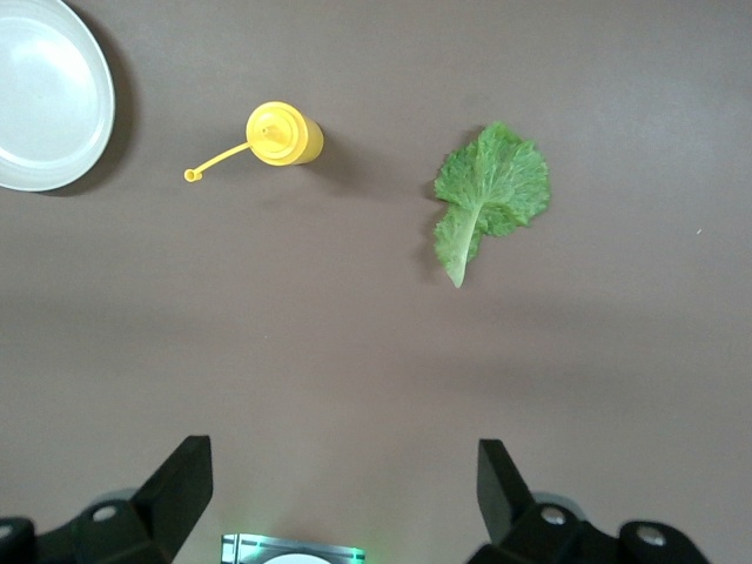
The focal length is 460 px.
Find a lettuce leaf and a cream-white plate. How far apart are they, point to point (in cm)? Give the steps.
Lettuce leaf: at (491, 182), depth ~ 48.1 cm
Cream-white plate: at (55, 79), depth ~ 46.2 cm
Difference in the image plane ~ 46.2 cm
Depth difference = 48.1 - 46.2 = 1.9 cm
Straight-line distance = sqrt(difference in the image plane**2 + depth difference**2) = sqrt(46.2**2 + 1.9**2) = 46.2 cm
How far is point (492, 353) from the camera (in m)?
0.553
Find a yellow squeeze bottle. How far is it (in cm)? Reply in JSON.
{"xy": [283, 138], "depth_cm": 34.2}
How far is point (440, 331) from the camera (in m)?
0.545
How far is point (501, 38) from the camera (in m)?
0.462
